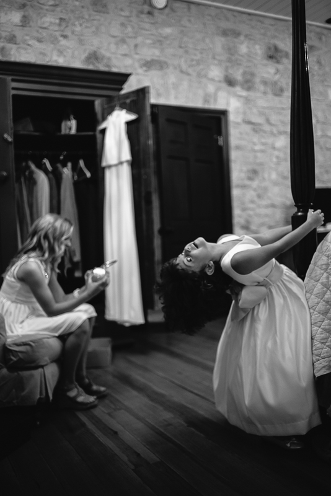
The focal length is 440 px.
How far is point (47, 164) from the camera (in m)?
3.88
